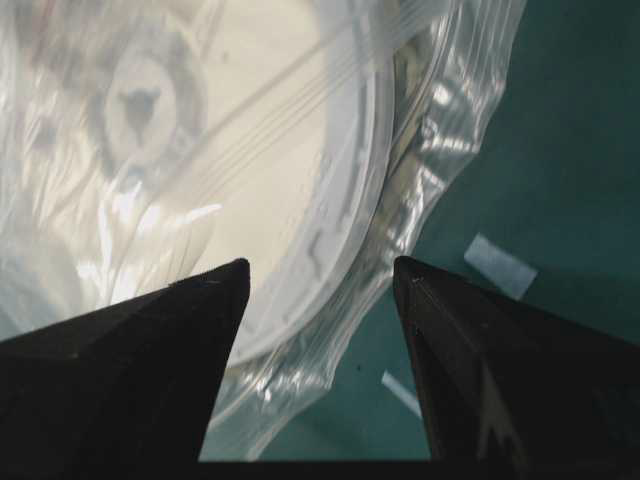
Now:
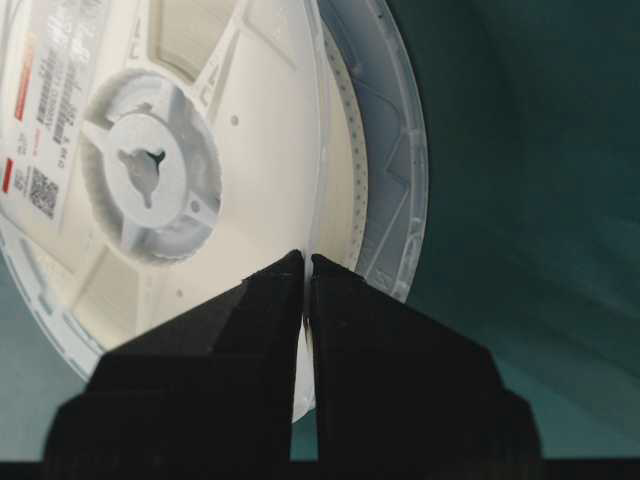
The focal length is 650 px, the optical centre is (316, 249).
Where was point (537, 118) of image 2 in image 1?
out of view
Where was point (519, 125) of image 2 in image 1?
out of view
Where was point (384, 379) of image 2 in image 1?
on the gripper
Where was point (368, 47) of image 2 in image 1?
out of view
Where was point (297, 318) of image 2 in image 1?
on the gripper
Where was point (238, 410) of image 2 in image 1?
on the gripper
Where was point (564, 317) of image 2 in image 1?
out of view
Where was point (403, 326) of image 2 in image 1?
on the gripper
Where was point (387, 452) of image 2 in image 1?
on the gripper
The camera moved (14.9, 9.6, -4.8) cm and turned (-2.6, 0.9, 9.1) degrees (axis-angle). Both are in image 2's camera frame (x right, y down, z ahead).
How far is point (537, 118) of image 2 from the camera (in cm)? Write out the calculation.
Same point in image 1: out of view, so can't triangulate
Depth by eye ≈ 14.5 cm
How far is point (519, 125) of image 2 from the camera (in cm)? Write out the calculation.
Same point in image 1: out of view, so can't triangulate
Depth by eye ≈ 14.7 cm
